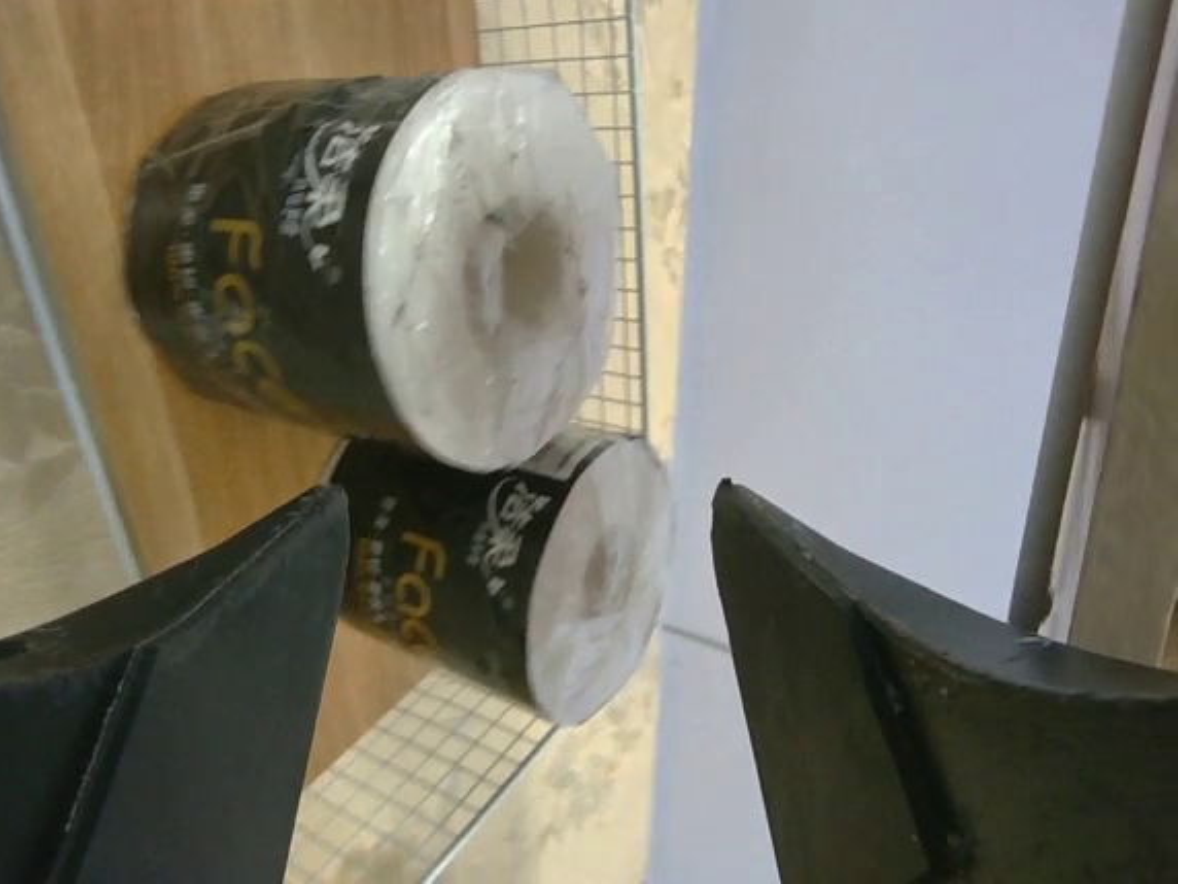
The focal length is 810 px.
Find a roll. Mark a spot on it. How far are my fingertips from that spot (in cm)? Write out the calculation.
Where the fingertips would meet: at (527, 499), depth ≈ 14.9 cm
Roll: at (369, 256), depth ≈ 16.6 cm
Ahead = object depth − fingertip depth = 16.6 − 14.9 = 1.7 cm
Right of the fingertips ≈ -3.3 cm
Down from the fingertips ≈ -4.8 cm
Straight-line distance = √(ahead² + right² + down²) = √(1.7² + (-3.3)² + (-4.8)²) = 6.1 cm
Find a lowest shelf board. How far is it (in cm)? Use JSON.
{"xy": [91, 60], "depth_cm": 20.8}
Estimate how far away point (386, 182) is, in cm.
16.7
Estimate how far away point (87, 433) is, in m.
0.23
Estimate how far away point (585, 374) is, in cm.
23.2
